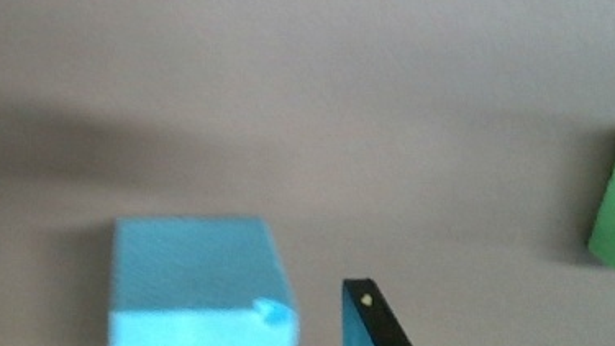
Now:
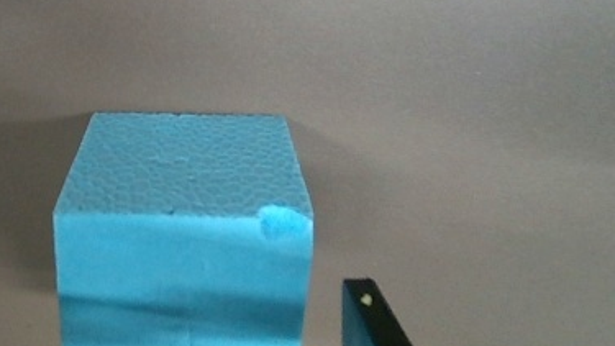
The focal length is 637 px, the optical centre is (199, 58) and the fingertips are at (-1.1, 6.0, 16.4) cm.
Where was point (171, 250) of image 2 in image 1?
[194, 336]
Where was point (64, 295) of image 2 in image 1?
out of view
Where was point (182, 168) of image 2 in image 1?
[195, 268]
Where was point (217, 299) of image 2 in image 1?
out of view
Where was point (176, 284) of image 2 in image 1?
out of view
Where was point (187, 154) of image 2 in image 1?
[197, 256]
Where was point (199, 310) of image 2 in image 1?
out of view
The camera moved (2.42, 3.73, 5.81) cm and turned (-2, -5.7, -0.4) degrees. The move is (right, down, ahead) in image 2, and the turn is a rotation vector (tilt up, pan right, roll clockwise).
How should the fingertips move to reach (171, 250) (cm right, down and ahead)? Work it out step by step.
Match in image 1: (194, 336)
Lens distortion: small
With the camera's turn undone = (194, 336) rotated by (2, 5.7, 0.4) degrees = (255, 311)
Disparity in x = 255 - 171 = 84 px
Pixels from centre = 255 - 199 = 56 px
Depth = (focal length * move right - pixels from centre * move ahead) / disparity = (637 * 2.42 - 56 * 5.81) / 84 = (1541.54 - 325.36) / 84 = 1216.18 / 84 = 14.5 cm
Right of the camera = (x - centre x) * depth / focal length = (171 - 199) * 14.5 / 637 = -0.6 cm
Down from the camera = (y - centre y) * depth / focal length = (250 - 58) * 14.5 / 637 = 4.4 cm
Offset = (right, down, depth) - fingertips = (-0.6, 4.4, 14.5) - (-1.1, 6.0, 16.4) = (0.5, -1.6, -1.9) cm
Between the fingers? maybe
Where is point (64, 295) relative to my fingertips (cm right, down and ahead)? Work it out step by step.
Match in image 1: out of view, so can't triangulate
Depth by eye ≈ 14.5 cm
Right of the camera = (x - centre x) * depth / focal length = (64 - 199) * 14.5 / 637 = -3.1 cm
Down from the camera = (y - centre y) * depth / focal length = (295 - 58) * 14.5 / 637 = 5.4 cm
Offset = (right, down, depth) - fingertips = (-3.1, 5.4, 14.5) - (-1.1, 6.0, 16.4) = (-2.0, -0.6, -1.9) cm
Between the fingers? maybe
